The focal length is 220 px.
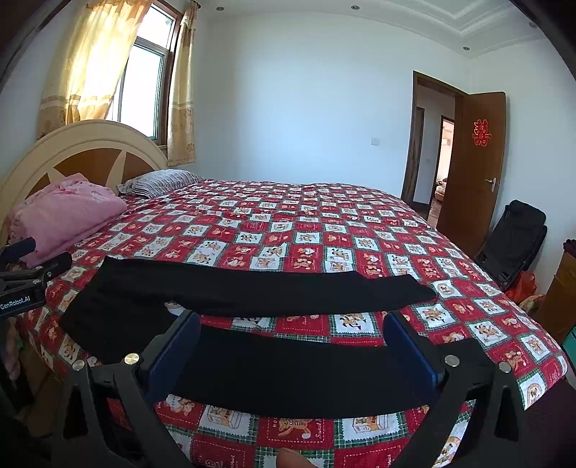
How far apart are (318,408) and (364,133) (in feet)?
8.35

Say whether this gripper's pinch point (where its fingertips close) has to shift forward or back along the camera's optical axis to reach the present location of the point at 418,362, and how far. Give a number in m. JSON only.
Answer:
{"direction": "back", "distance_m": 0.059}

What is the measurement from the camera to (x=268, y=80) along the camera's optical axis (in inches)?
76.12

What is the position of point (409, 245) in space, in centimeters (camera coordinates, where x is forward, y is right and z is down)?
(71.8, 43.0, -0.9)

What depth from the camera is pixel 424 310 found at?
0.41 metres

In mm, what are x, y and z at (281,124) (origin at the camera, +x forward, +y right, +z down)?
(2172, -101, -1353)

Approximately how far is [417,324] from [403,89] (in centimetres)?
268.4

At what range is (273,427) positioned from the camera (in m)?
0.21

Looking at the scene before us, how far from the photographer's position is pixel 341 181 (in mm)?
2402

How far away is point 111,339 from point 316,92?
2.60 metres

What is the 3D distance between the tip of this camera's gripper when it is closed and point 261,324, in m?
0.27

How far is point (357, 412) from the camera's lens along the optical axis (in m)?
0.22

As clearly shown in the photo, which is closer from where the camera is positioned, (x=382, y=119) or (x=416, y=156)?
(x=382, y=119)

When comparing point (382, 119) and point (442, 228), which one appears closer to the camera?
point (382, 119)

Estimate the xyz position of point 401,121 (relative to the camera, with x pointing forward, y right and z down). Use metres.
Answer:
(2.016, 1.284, -1.450)

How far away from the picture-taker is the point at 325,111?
6.792 feet

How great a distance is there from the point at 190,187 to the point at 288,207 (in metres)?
0.80

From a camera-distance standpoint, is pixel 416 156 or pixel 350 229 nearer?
pixel 350 229

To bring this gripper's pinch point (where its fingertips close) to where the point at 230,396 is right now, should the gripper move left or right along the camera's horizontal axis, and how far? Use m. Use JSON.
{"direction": "left", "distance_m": 0.082}

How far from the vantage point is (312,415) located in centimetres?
22.5

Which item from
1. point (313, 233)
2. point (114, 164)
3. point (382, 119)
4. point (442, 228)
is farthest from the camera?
point (442, 228)

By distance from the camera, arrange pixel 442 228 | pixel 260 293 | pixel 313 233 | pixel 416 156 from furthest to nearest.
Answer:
pixel 416 156
pixel 442 228
pixel 313 233
pixel 260 293

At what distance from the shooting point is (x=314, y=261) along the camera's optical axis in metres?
0.59

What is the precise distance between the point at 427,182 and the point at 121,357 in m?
4.84

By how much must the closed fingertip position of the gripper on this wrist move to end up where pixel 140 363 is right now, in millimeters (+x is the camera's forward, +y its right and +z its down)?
(-67, -59, 8)

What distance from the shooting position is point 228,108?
2093 mm

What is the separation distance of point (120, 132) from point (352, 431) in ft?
5.79
